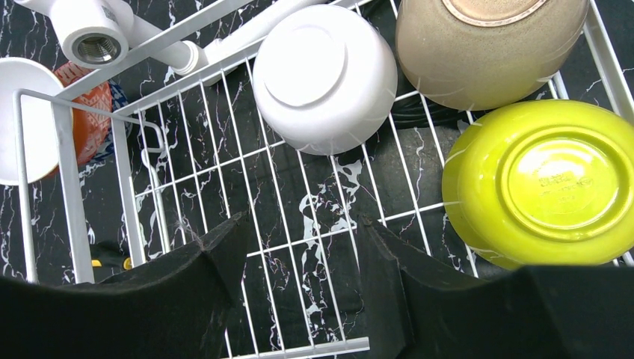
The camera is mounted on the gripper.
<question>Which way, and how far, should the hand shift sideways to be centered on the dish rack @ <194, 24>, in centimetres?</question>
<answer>Left by 7.9 centimetres</answer>
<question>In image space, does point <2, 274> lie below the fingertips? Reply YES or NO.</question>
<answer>YES</answer>
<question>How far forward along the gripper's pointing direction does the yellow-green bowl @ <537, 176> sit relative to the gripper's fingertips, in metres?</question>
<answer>0.024 metres</answer>
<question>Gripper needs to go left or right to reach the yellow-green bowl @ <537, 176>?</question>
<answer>Right</answer>
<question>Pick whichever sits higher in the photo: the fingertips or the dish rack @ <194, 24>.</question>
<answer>The dish rack @ <194, 24></answer>
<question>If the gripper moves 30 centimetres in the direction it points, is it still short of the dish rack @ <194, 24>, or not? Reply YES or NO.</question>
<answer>NO</answer>
